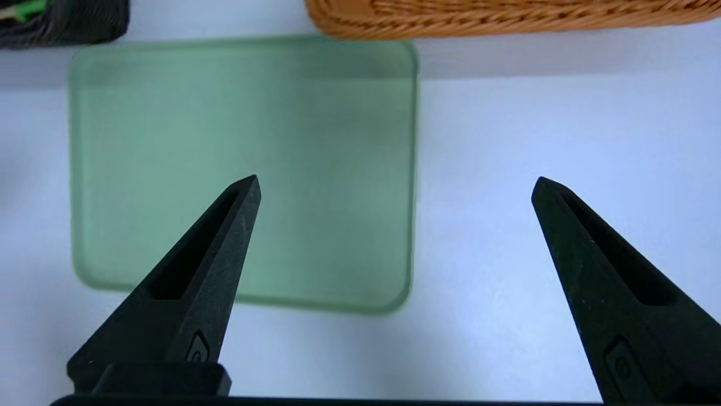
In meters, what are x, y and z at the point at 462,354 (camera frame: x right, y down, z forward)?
(0.094, 0.142, 0.346)

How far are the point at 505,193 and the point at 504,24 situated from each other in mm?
143

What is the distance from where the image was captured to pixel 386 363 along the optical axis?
36.0 cm

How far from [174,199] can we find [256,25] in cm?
20.3

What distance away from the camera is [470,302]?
0.343 metres

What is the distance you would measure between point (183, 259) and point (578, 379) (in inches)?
14.52

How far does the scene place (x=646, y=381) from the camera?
6.7cm

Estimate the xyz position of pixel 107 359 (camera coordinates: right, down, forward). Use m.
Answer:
(-0.043, 0.026, 0.060)

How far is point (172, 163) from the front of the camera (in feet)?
1.291

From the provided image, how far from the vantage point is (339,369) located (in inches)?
14.55

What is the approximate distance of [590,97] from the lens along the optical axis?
1.044 feet

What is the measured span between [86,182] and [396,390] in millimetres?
411

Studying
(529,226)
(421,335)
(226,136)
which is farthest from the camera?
(226,136)

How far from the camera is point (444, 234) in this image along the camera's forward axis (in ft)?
1.134

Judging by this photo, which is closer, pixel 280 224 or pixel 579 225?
pixel 579 225

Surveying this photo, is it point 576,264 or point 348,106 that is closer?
point 576,264

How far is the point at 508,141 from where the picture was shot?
33.2cm

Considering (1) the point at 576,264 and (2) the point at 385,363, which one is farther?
(2) the point at 385,363

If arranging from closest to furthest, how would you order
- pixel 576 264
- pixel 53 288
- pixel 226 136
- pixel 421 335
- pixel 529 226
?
pixel 576 264 → pixel 529 226 → pixel 421 335 → pixel 226 136 → pixel 53 288

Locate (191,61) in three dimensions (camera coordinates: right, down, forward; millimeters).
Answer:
(-183, -153, 385)

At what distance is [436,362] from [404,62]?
288mm

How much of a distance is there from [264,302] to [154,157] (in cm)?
19.9

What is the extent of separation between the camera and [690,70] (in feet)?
0.997
